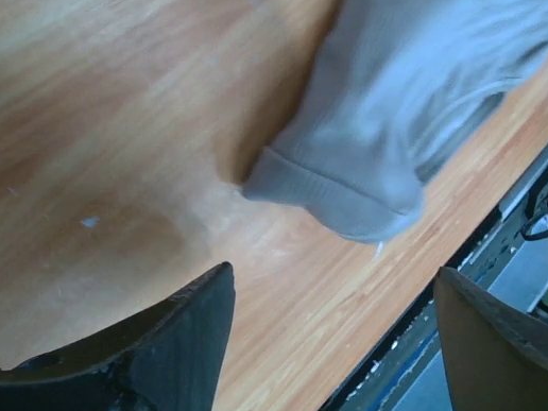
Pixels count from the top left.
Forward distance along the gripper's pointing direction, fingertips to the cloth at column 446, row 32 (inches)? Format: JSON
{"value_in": 2.8}
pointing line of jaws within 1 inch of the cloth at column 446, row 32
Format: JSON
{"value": false}
